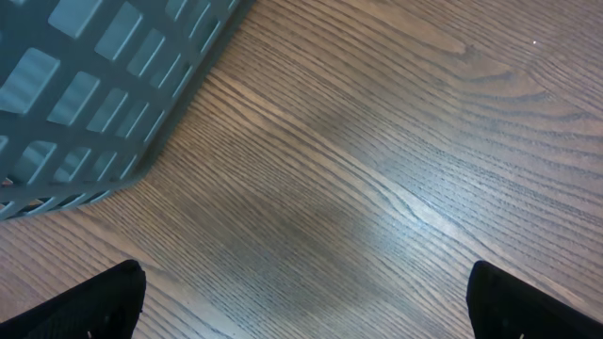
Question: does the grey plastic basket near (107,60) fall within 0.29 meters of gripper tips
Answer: yep

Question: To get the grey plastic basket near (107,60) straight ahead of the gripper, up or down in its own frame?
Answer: up

